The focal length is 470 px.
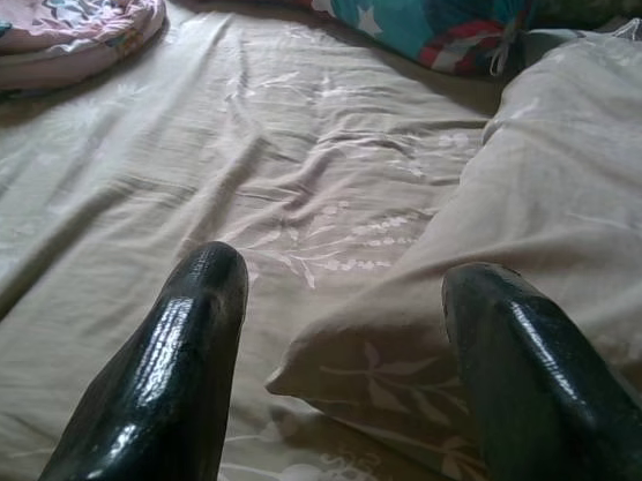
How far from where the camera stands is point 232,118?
647mm

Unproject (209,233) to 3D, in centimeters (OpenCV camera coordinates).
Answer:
(-11.0, -0.6, 46.9)

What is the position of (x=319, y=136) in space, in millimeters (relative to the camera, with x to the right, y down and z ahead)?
(-1, -136, 621)

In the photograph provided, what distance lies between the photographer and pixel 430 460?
29.3 cm

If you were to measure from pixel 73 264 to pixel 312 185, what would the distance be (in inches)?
10.27

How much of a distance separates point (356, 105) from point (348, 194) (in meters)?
0.21

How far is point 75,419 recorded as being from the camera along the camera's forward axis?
0.196 feet

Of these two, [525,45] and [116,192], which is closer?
[116,192]

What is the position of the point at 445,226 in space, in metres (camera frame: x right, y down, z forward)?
(0.094, -0.010, 0.356)

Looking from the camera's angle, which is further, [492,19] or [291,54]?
[291,54]

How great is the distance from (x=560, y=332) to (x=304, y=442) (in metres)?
0.27

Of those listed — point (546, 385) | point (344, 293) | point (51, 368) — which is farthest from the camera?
point (344, 293)

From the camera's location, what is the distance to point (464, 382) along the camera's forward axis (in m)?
0.10

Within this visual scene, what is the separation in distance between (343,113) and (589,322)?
1.569ft

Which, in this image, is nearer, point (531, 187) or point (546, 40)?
point (531, 187)

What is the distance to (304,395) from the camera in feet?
1.04

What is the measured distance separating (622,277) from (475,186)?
0.459 ft

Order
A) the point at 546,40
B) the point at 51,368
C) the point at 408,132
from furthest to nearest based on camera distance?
the point at 546,40, the point at 408,132, the point at 51,368

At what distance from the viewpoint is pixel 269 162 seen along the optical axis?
1.872 ft

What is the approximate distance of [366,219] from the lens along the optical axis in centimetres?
49.9

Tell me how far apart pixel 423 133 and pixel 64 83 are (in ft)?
1.73

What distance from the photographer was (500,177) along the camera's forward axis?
0.39 metres

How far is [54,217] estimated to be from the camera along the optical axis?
18.99 inches
